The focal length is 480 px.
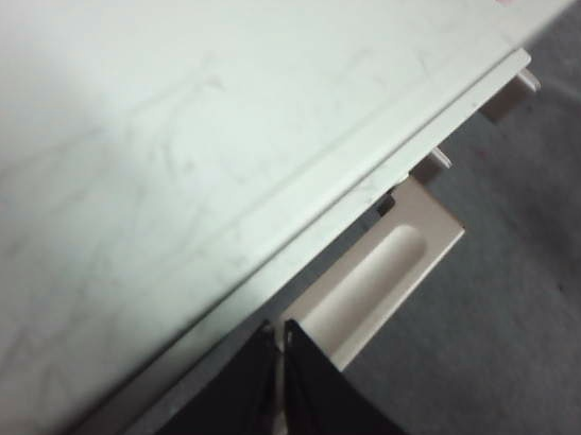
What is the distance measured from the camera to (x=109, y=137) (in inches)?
4.90

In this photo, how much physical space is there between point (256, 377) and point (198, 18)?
4.32 inches

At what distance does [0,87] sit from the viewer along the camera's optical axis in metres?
0.122

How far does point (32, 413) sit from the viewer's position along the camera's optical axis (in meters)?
0.096

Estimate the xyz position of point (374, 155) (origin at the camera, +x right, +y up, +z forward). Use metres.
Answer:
(0.025, 0.019, 0.147)

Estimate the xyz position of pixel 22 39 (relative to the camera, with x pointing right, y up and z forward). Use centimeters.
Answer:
(-7.2, 4.8, 13.0)

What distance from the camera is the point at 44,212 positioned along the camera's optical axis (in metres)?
0.112

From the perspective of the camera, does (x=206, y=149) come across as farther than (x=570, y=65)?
No

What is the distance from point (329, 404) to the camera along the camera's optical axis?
0.265 feet

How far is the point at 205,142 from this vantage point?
13.1 cm

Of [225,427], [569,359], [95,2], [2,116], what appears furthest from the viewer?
[569,359]

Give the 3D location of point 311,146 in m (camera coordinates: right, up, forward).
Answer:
(0.006, 0.020, 0.140)

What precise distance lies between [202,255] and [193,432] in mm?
51

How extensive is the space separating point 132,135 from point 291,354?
0.071m

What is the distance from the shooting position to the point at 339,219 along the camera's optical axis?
0.452 ft

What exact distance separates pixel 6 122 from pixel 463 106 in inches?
5.44

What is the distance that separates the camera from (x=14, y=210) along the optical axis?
0.111 meters

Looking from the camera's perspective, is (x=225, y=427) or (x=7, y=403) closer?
(x=225, y=427)

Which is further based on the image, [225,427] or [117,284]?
[117,284]

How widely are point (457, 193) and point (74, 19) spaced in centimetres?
34.3

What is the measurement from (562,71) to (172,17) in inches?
19.47

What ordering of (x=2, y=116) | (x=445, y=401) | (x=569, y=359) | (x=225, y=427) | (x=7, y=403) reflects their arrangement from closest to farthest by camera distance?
(x=225, y=427) < (x=7, y=403) < (x=2, y=116) < (x=445, y=401) < (x=569, y=359)

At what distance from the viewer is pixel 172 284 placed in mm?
114
